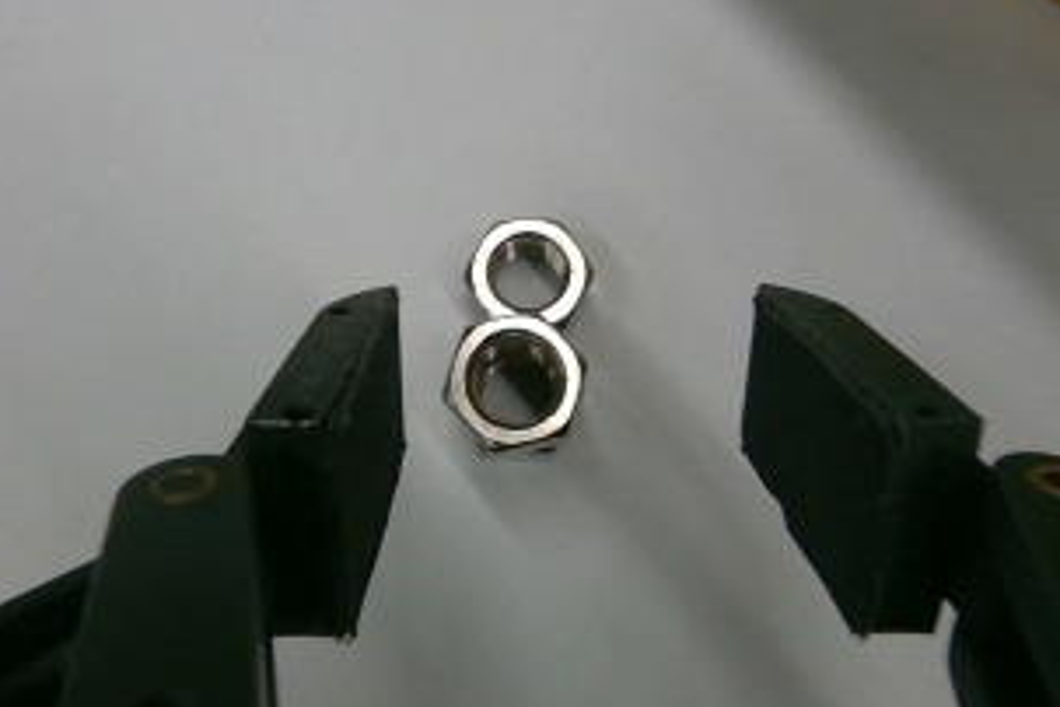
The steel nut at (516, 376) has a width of 2 cm.
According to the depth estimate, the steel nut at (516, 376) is 14 cm from the camera.
